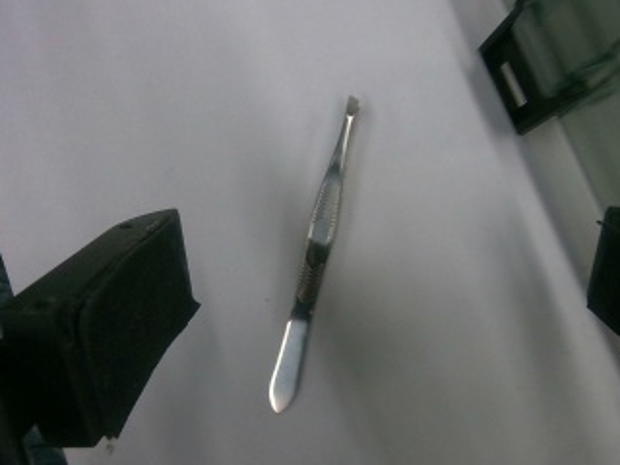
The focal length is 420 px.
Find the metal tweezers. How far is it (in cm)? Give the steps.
Location: (318, 254)
Endpoints: (277, 412), (354, 101)
Size in the image = √((354 - 277)² + (412 - 101)²) = 320 px
Real size ≈ 9.1 cm
Depth = focal length · real size / size in the image = 420 · 9.1 / 320 = 11.9 cm
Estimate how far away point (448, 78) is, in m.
0.123
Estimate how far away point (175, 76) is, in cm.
12.6
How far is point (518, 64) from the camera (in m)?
0.105
